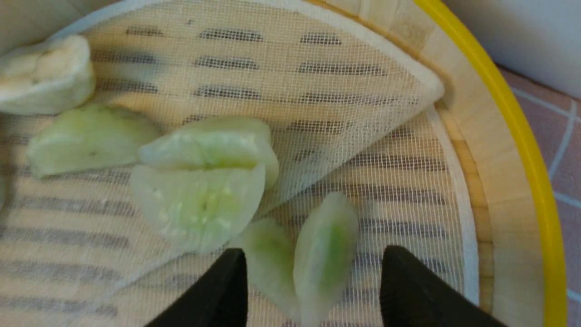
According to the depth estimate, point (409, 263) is ninety-nine millimetres from the camera.
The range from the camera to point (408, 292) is ninety-two millimetres.
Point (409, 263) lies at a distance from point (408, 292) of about nine millimetres.
